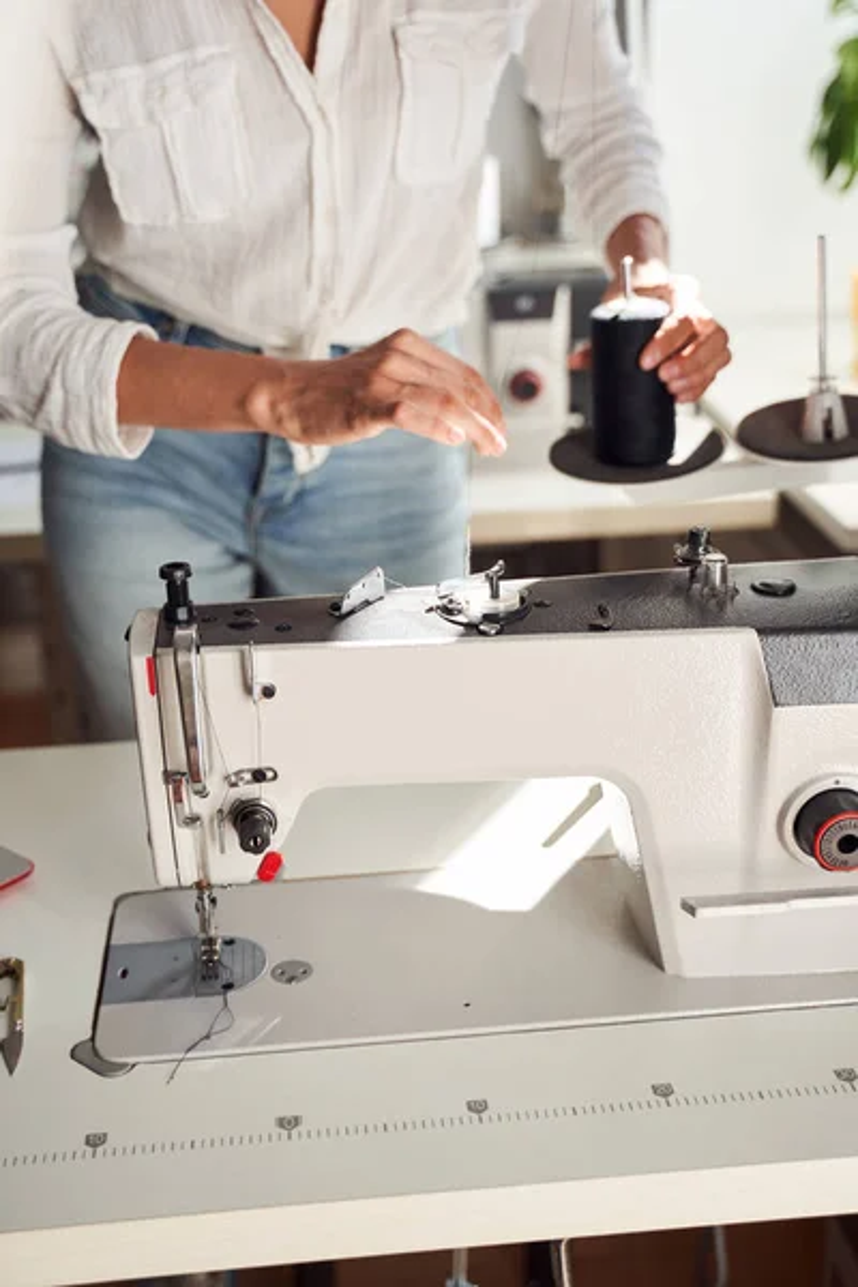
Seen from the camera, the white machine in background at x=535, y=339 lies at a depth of 8.5ft.
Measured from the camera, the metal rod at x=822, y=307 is 5.6ft away.
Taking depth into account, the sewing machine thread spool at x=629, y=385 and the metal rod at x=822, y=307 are 0.5ft apart.
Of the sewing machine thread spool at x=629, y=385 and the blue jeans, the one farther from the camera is the blue jeans.
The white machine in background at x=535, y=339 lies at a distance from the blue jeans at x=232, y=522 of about 2.2ft.
